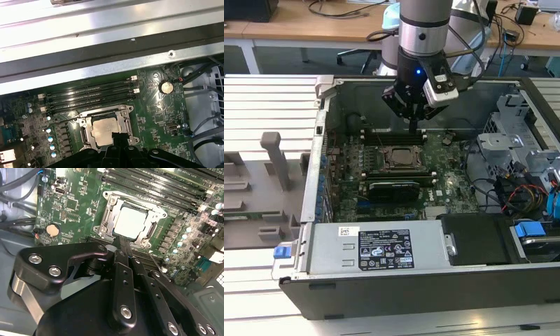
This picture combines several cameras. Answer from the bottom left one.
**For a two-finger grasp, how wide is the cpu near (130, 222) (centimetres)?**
The span of the cpu near (130, 222) from edge to edge is 4.4 cm.

